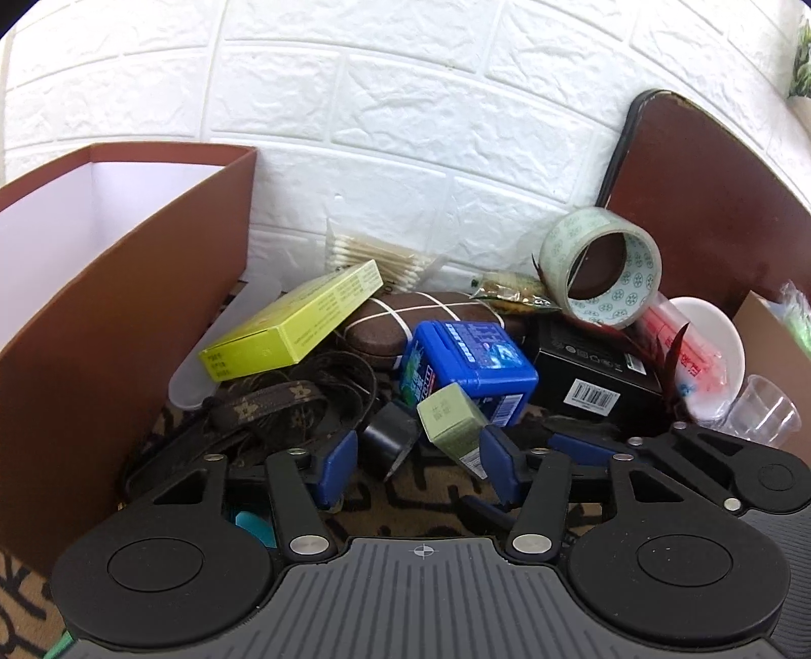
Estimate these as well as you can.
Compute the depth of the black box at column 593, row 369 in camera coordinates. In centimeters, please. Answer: about 24 cm
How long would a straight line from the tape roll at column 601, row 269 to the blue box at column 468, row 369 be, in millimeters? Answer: about 188 mm
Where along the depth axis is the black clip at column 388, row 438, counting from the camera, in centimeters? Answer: about 17 cm
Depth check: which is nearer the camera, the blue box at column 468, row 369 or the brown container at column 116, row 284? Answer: the brown container
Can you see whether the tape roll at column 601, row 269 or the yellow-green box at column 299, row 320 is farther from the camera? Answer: the tape roll
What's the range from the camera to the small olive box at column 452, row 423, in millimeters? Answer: about 163 mm
